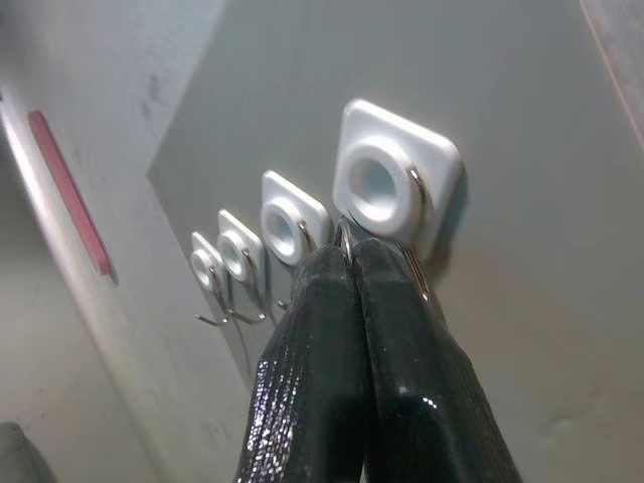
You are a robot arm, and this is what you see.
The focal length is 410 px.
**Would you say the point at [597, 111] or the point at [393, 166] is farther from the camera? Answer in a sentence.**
Comparing the point at [393, 166] and the point at [597, 111], the more distant object is the point at [393, 166].

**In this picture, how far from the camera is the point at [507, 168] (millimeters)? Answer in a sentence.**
From the viewpoint of this photo, the point at [507, 168] is 96 mm away.

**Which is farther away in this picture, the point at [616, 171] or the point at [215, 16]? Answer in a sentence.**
Of the point at [616, 171] and the point at [215, 16], the camera is farther from the point at [215, 16].

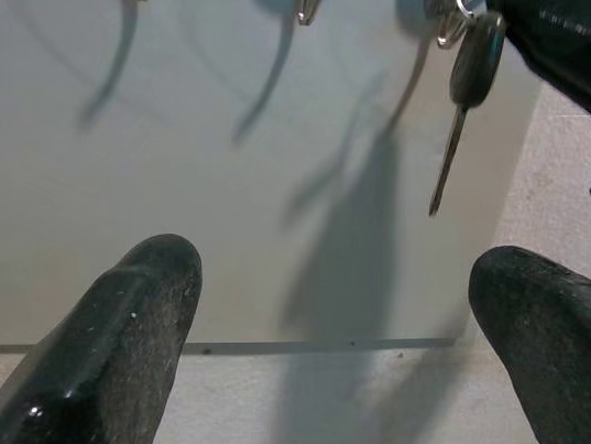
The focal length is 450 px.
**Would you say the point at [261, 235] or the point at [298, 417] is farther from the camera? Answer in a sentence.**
Comparing the point at [298, 417] and the point at [261, 235], the more distant object is the point at [298, 417].

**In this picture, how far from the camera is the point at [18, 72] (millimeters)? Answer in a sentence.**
From the viewpoint of this photo, the point at [18, 72] is 169 mm away.

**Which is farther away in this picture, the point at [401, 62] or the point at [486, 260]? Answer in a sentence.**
Of the point at [401, 62] and the point at [486, 260], the camera is farther from the point at [401, 62].

